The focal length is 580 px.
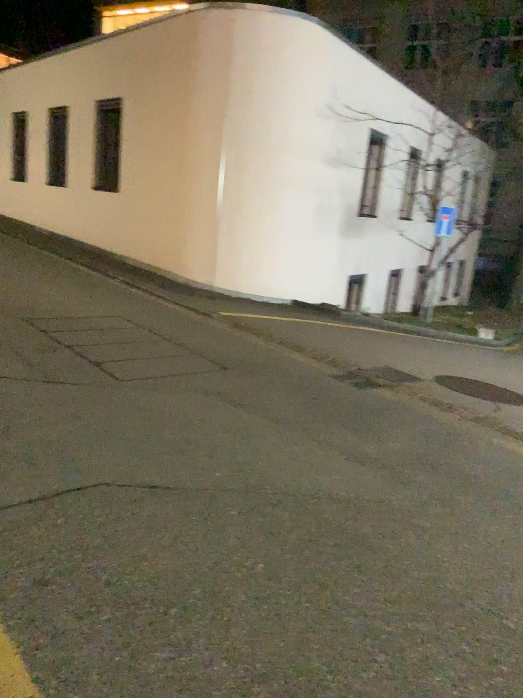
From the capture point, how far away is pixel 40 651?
2.01 m

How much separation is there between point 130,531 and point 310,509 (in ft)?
3.32

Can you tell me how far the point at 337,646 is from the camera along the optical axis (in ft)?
7.31

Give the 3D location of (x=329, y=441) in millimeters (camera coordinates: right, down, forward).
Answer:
(504, 731, 4215)

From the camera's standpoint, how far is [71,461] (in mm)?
3361

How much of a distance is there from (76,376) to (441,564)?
316 centimetres

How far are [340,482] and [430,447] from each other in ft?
3.61

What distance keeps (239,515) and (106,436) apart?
1.17 metres

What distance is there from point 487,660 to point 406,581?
49 cm

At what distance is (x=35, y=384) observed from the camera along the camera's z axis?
443 cm

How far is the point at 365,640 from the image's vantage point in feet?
7.48

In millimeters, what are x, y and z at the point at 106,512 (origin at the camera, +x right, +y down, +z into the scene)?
(-771, 855, 2891)

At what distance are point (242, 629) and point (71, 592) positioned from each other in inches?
27.6

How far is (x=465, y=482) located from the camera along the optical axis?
385 cm

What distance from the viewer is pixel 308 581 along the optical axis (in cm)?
260

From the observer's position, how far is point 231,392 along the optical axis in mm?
4941

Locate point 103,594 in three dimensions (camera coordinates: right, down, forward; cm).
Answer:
(-63, 101, 232)

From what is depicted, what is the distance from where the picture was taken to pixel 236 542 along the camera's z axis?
281 cm
